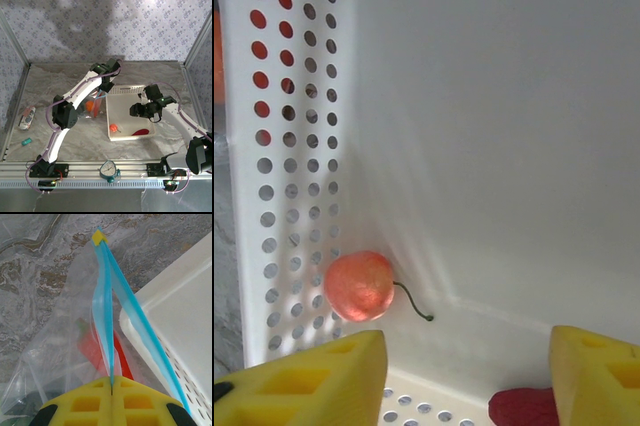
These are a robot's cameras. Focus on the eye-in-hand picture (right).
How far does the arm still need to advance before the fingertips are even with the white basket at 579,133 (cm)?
About 10.8 centimetres, forward only.
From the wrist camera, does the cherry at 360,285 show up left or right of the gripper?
Looks like left.
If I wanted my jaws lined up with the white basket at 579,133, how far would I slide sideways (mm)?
58 millimetres to the right, roughly.
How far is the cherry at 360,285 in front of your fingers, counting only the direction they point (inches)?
I'd say 3.8 inches.
